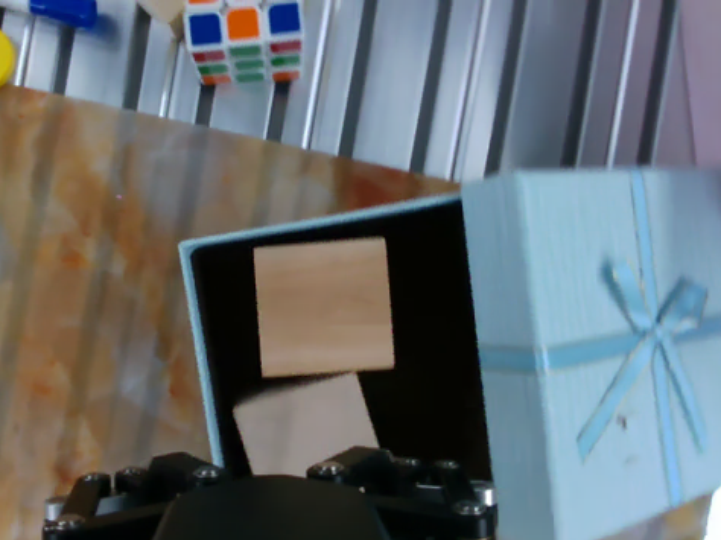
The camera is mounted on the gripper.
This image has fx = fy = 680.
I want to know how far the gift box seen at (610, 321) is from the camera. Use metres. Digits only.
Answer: 0.290
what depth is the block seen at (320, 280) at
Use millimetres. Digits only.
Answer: 308
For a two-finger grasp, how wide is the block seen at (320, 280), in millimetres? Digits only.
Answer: 59
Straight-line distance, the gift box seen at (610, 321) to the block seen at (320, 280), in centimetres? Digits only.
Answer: 12.3
